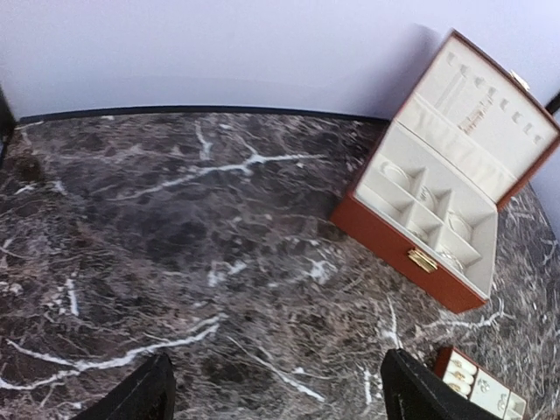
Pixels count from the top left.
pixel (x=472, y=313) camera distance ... 354 millimetres
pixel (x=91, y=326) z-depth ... 238 millimetres
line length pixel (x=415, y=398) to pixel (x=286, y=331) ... 233 millimetres
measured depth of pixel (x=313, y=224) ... 358 millimetres
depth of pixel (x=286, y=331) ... 288 millimetres
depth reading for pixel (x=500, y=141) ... 351 millimetres
